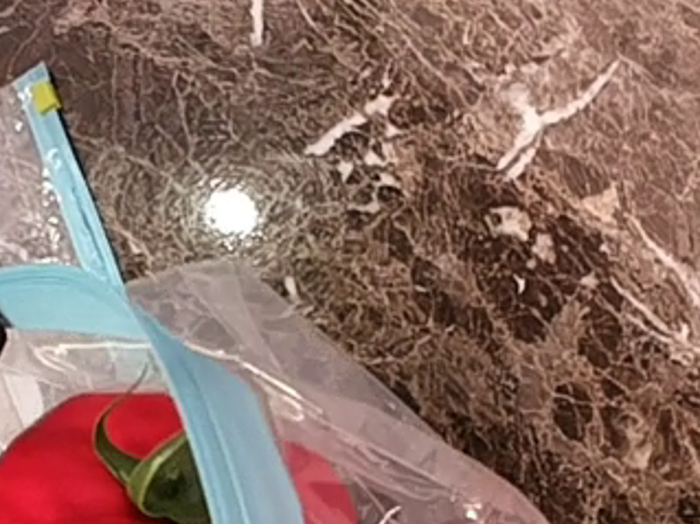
Q1. Tell me the distance between the camera and pixel (284, 343). Tell me briefly.
A1. 25.5 cm from the camera.

Q2. Tell me the distance from the viewpoint to pixel (207, 207). Tell me briefly.
A2. The depth is 27.9 cm.

Q3. depth from camera for pixel (560, 110)
Tell me briefly.
A3. Somewhere near 27.8 cm.

Q4. How far into the scene is pixel (510, 371), counting from the camera? Tell me briefly.
A4. About 25.3 cm.

Q5. I want to know how far pixel (198, 222) is from the camera. Tell me briefly.
A5. 27.8 cm.

Q6. Give the 3D distance separating pixel (284, 343) and pixel (198, 222). Tell me briefly.
A6. Around 5.9 cm, point to point.

Q7. What's the z-distance of pixel (411, 233) from the camera? Tell me briefly.
A7. About 27.0 cm.

Q8. What depth would a depth sensor at the camera report for pixel (196, 288)? Tell me briefly.
A8. That's 26.6 cm.

